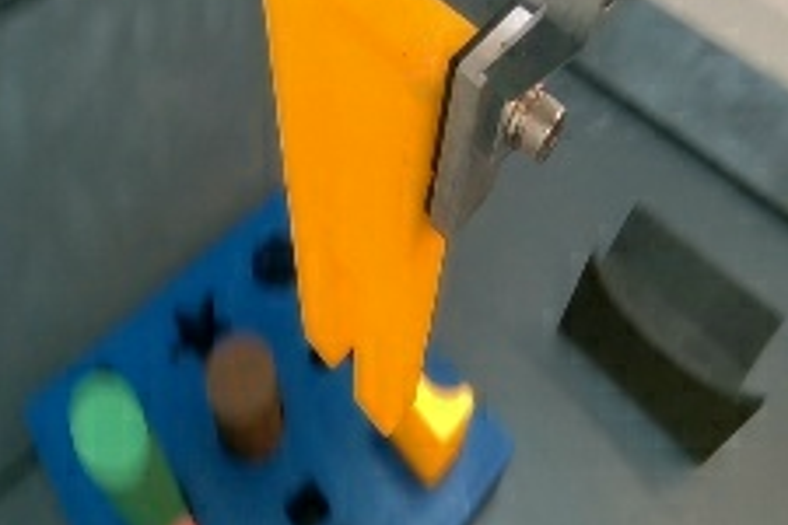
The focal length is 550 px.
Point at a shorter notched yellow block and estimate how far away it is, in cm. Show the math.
Location: (432, 432)
Endpoints: (414, 465), (452, 390)
Size in the image = √((452 - 414)² + (465 - 390)²) = 84 px
Real size ≈ 4.6 cm
Depth = focal length · real size / size in the image = 550 · 4.6 / 84 = 30.1 cm
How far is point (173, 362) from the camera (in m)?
0.375
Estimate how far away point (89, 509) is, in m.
0.327
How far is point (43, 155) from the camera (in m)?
0.389
